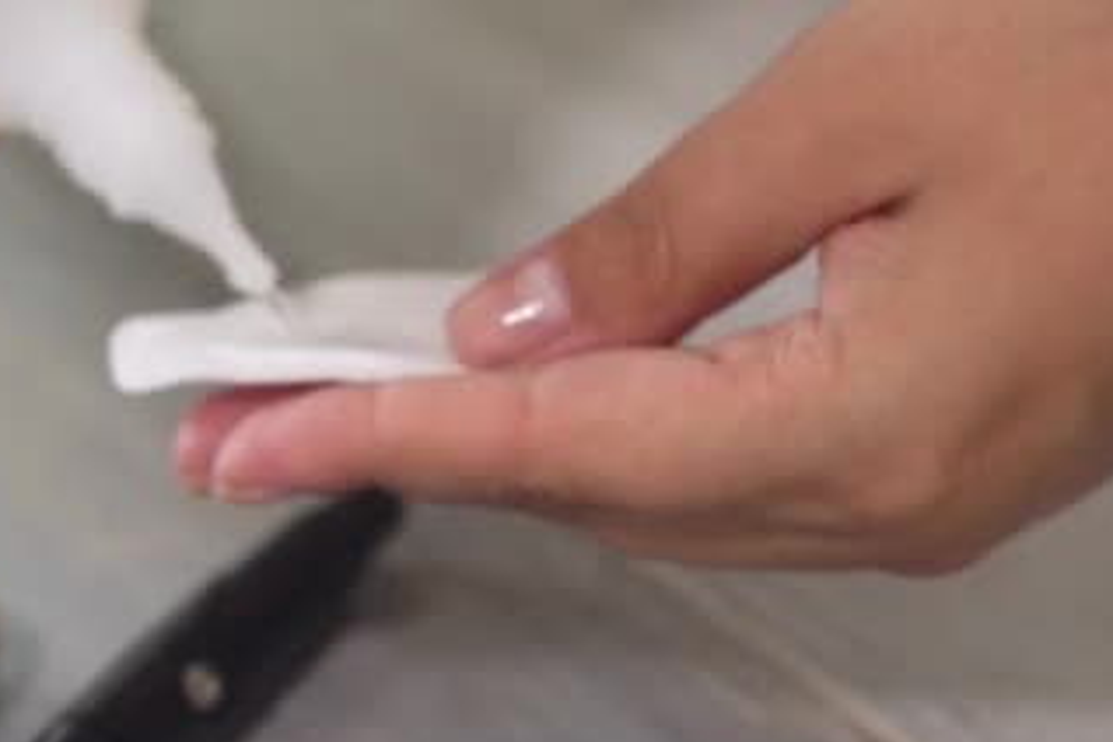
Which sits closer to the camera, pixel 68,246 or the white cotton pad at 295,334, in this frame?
the white cotton pad at 295,334

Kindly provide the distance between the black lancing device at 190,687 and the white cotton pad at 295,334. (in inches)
2.0 in

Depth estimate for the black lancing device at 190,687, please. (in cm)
58.6 cm

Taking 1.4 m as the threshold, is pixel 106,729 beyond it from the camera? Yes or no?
no

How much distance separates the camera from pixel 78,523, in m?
0.649 m

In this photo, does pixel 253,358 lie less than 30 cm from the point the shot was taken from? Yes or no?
no

